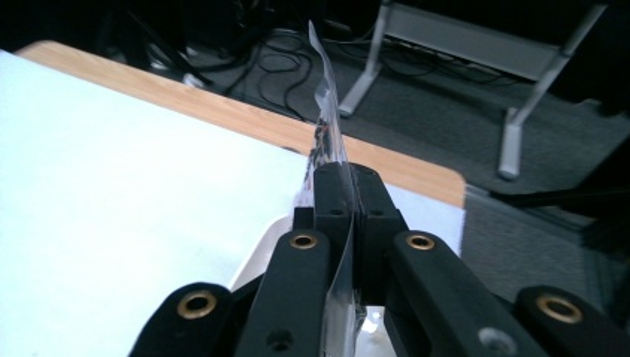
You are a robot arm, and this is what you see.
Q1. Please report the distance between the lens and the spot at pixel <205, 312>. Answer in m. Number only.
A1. 0.057

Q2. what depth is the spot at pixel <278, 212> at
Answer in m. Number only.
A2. 0.385

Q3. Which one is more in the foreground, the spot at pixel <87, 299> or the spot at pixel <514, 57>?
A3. spot at pixel <87, 299>

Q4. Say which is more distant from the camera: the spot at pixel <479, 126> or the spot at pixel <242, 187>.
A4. spot at pixel <479, 126>

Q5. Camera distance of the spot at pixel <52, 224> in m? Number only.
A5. 0.353

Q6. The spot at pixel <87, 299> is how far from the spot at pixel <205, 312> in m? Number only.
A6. 0.333

